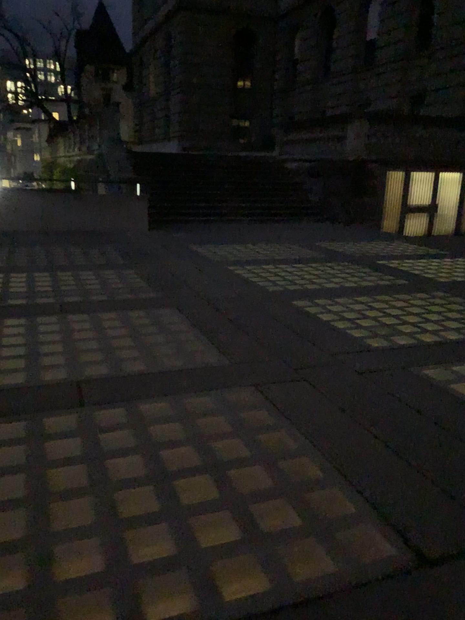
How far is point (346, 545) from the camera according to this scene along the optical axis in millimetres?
2047

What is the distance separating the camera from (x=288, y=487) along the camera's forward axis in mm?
2410

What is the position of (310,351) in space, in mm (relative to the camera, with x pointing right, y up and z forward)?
(649, -397, 4266)

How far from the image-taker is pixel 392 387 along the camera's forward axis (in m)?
3.59

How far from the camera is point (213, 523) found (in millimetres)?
2139

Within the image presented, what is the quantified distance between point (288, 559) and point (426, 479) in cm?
92

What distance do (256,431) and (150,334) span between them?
1.82m

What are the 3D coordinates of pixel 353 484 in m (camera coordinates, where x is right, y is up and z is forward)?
(0.58, -0.86, 2.45)

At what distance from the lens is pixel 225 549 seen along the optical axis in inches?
78.7

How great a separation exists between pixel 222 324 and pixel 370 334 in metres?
1.37

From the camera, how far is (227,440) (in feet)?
9.14

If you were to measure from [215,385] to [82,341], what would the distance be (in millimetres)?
1325

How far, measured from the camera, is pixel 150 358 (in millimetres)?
3922

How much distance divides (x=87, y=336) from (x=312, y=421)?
2144 millimetres

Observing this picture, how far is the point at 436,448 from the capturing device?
9.20ft

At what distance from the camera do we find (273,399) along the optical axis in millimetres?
3328

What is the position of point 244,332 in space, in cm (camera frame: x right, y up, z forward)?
(12, -26, 464)
